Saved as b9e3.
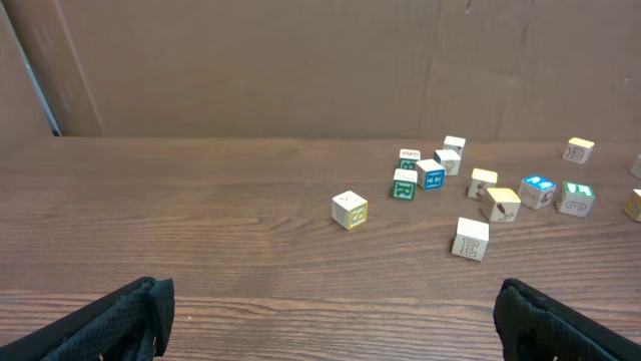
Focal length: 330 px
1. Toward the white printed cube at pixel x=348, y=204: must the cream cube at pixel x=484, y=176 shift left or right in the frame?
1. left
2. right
1
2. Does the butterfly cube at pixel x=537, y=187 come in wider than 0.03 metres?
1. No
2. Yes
2
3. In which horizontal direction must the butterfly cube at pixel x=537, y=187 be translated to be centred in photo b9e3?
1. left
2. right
1
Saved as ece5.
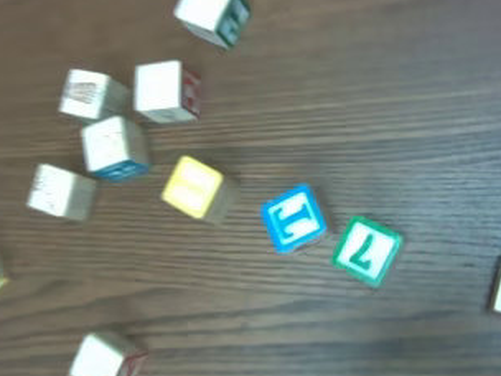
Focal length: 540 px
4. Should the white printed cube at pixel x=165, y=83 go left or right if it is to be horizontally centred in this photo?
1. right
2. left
1
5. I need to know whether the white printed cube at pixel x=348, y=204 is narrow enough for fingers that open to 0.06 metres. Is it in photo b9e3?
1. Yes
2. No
1
